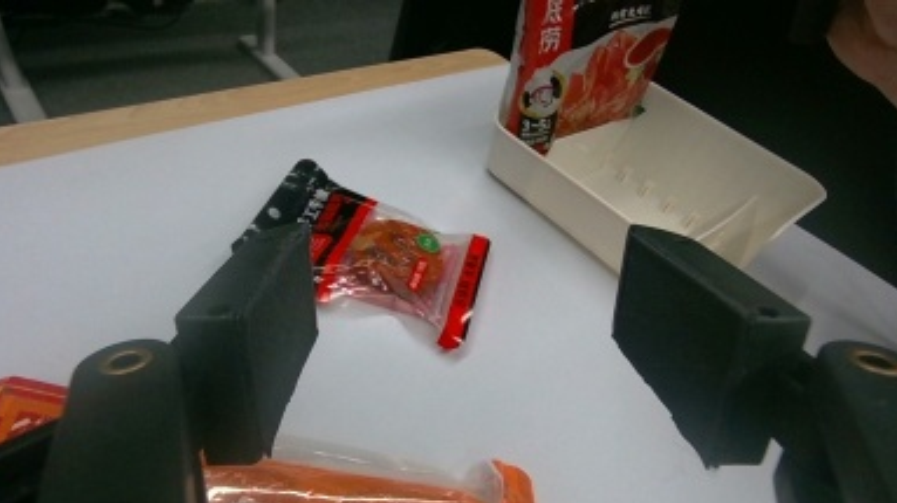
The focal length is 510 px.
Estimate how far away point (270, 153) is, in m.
0.408
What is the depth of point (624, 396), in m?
0.322
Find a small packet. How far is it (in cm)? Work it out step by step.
Pixel: (392, 263)
Endpoints: (264, 208), (474, 300)
Size in the image = sqrt((474 - 264)^2 + (300 - 208)^2) = 229 px
Real size: about 15.3 cm
Distance = focal length * real size / size in the image = 510 * 15.3 / 229 = 34.1 cm
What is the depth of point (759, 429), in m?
0.079
